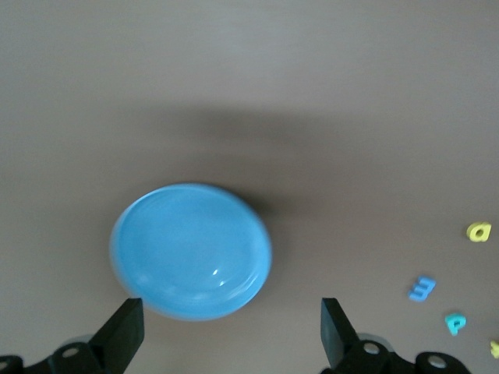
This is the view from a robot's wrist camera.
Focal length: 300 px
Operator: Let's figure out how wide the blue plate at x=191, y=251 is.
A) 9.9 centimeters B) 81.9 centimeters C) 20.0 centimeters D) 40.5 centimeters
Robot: C
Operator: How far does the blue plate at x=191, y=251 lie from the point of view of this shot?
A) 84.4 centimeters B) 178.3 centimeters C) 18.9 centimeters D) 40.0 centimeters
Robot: D
